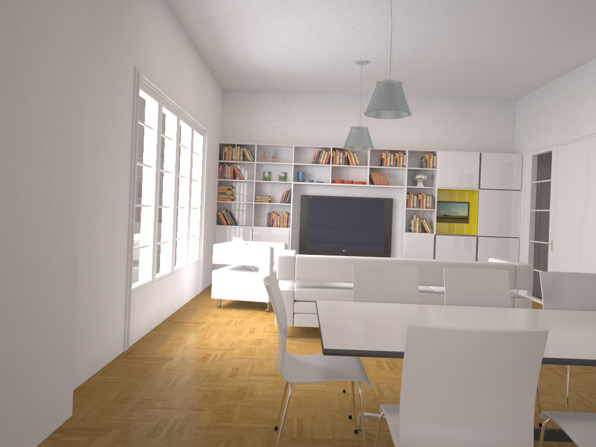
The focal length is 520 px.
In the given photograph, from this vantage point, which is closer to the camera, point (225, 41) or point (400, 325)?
point (400, 325)

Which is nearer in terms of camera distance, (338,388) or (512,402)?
(512,402)

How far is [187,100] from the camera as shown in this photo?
21.8ft

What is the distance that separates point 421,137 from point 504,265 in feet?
15.2

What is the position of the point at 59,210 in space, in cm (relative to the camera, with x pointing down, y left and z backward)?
(-1, 133, -288)

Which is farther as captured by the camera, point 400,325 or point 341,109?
point 341,109

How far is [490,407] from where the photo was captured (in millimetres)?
1790

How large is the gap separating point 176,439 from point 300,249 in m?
6.50

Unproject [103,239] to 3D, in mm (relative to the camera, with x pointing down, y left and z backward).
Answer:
(208, 1511, -4004)

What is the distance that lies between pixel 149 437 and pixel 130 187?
234 cm

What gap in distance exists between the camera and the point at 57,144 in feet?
9.29

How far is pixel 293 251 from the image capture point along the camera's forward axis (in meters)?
5.78

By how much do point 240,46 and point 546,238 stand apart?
19.9 ft

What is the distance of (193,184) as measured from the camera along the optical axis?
7432 mm

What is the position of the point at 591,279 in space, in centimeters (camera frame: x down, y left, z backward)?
(48, -214, -377)

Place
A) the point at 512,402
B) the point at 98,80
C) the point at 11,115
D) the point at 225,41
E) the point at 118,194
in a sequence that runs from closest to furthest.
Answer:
1. the point at 512,402
2. the point at 11,115
3. the point at 98,80
4. the point at 118,194
5. the point at 225,41

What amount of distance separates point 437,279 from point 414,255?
152 inches

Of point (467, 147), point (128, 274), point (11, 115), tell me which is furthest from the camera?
point (467, 147)

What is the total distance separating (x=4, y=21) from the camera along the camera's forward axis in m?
2.29

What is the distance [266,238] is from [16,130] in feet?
22.2

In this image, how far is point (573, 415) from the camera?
2.17m

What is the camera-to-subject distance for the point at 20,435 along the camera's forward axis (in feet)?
8.41

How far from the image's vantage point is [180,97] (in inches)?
247
